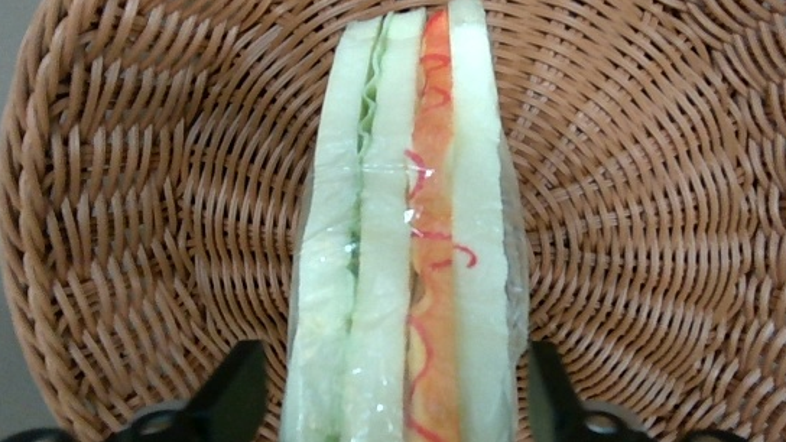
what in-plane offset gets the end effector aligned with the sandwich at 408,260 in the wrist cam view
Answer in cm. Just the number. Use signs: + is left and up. (0, 4)
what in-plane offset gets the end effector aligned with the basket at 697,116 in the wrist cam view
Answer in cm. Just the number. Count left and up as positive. (-10, 7)
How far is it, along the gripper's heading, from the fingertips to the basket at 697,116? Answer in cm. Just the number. 5
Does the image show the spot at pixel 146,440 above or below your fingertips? below
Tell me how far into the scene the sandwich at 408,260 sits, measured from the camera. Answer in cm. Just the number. 13
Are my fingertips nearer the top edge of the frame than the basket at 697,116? no
